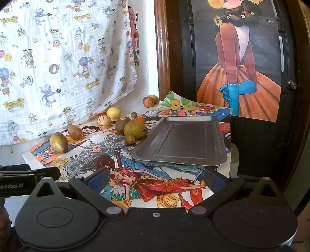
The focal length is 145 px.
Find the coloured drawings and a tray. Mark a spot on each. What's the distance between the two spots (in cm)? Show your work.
Coloured drawings: at (135, 186), depth ≈ 23.3 cm
Tray: at (180, 143), depth ≈ 37.0 cm
Difference in the image plane ≈ 11.5 cm
Depth difference = 37.0 - 23.3 = 13.7 cm
Straight-line distance = √(difference in the image plane² + depth difference²) = √(11.5² + 13.7²) = 17.9 cm
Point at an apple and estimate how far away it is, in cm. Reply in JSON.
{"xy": [149, 101], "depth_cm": 75.9}
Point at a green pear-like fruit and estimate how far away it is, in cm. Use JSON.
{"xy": [135, 129], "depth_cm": 37.5}
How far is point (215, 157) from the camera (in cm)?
28.5
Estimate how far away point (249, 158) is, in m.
0.92
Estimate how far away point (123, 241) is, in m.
0.04
